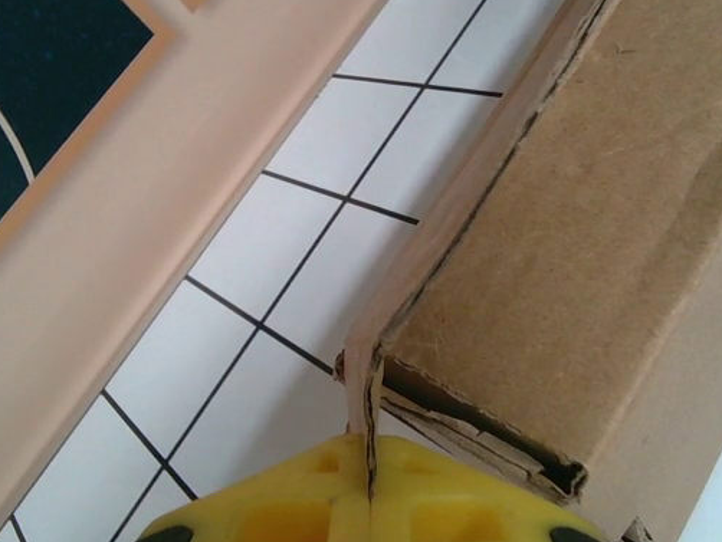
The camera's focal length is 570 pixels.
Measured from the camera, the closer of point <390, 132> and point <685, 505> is point <685, 505>.
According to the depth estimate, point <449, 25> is 16 inches from the camera.
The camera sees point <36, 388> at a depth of 16 inches.
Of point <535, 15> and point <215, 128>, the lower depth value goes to point <535, 15>.
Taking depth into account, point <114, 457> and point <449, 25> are 15 inches apart.
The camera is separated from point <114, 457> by 14 inches.
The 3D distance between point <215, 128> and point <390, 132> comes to 6 inches.
